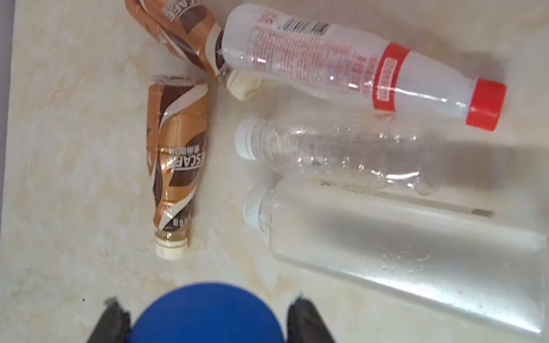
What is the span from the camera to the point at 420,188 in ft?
1.177

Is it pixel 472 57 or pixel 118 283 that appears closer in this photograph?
pixel 472 57

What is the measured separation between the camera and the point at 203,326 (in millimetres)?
89

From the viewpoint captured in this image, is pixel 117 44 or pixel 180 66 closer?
pixel 180 66

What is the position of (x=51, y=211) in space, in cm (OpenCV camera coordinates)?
(-30.4, 4.9, 60.9)

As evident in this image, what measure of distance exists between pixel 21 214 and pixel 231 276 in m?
0.384

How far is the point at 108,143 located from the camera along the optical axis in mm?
546

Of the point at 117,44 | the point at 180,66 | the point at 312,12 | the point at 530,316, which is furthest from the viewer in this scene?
the point at 117,44

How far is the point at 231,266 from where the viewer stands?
45.2 cm

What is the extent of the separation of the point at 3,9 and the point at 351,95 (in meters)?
0.673

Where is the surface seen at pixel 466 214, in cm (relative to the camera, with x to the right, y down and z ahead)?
(12.5, 2.2, 34.4)

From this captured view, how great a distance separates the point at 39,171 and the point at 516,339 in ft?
1.855

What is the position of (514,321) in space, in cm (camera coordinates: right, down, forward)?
(12.6, 7.0, 29.3)

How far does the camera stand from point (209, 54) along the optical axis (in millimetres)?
405

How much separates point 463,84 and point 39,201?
55.4 centimetres

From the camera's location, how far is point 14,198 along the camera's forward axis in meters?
0.661

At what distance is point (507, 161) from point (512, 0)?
101 mm

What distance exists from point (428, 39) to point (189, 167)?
0.226 m

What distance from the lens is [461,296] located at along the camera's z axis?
32.1 cm

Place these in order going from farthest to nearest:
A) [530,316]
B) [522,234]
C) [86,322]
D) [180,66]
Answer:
[86,322] > [180,66] > [522,234] > [530,316]

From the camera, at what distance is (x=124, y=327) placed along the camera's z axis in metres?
0.090

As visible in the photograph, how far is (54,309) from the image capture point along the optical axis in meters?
0.608
